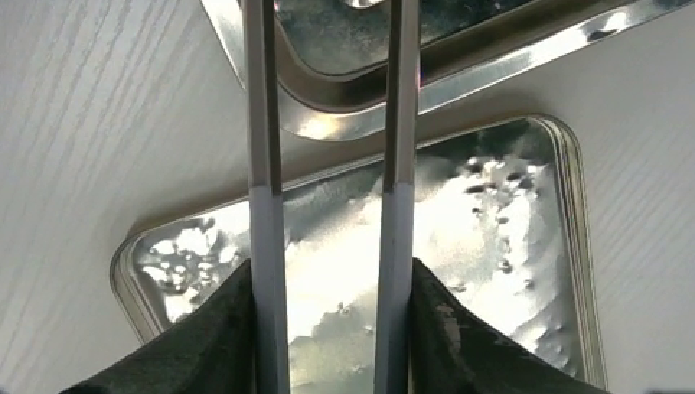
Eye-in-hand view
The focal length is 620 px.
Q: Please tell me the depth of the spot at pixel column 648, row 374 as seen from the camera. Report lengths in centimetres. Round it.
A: about 30 centimetres
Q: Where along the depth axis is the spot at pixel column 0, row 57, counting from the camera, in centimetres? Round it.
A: about 21 centimetres
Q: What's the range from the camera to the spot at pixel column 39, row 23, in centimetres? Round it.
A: about 20 centimetres
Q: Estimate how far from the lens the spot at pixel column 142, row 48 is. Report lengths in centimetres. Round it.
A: about 21 centimetres
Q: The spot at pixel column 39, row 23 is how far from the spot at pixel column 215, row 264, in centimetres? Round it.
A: about 11 centimetres
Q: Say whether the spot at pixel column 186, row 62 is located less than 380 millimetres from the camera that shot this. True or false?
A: true
